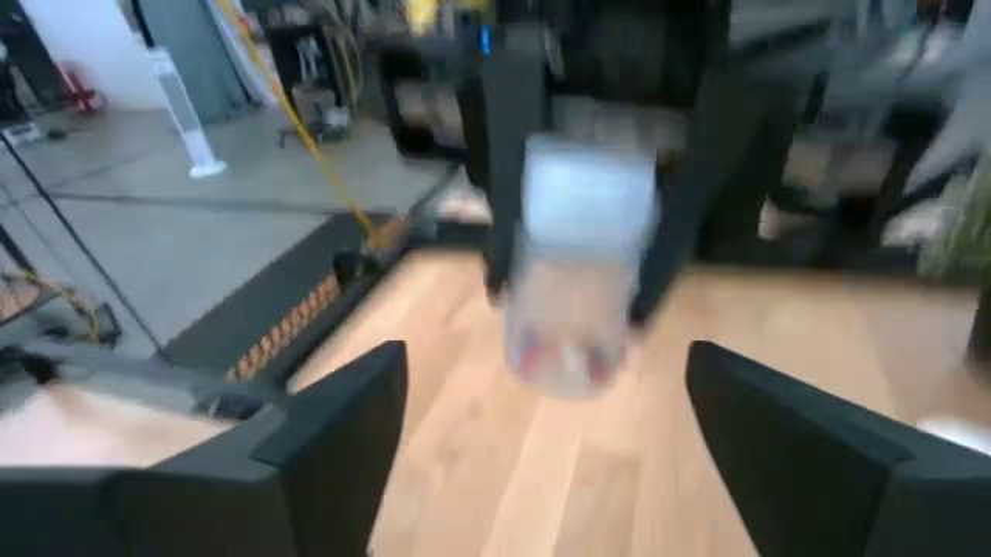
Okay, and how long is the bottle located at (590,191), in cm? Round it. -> 6 centimeters
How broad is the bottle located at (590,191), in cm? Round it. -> 3 centimeters
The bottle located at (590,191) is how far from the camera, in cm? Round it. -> 11 centimeters
